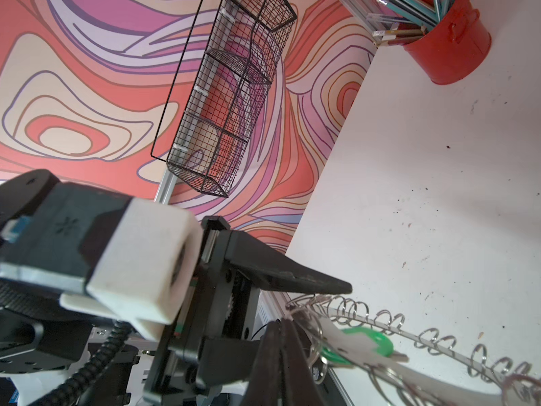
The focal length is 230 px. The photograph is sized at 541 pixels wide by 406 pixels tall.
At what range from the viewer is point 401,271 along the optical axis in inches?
14.84

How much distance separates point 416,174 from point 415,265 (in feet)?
0.504

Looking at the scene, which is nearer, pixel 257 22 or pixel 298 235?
pixel 257 22

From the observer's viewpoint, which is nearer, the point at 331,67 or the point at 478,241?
the point at 478,241

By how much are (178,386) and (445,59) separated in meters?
0.519

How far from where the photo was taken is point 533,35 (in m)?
0.315

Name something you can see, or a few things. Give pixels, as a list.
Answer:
- green-tagged key (376,339)

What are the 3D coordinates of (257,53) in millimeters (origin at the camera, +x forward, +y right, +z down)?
(539, -29, -332)

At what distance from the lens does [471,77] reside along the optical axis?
37.0 cm

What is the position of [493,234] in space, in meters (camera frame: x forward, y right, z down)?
(0.289, 0.294, 0.039)

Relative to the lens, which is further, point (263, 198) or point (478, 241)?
point (263, 198)

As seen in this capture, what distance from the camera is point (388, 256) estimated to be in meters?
0.405

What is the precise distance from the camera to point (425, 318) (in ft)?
1.075

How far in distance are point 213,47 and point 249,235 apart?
1.630 feet

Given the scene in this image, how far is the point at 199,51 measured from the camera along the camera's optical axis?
502mm

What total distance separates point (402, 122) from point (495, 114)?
15.4 cm

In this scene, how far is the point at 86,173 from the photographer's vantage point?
0.508 meters

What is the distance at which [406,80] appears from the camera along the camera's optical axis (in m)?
0.485
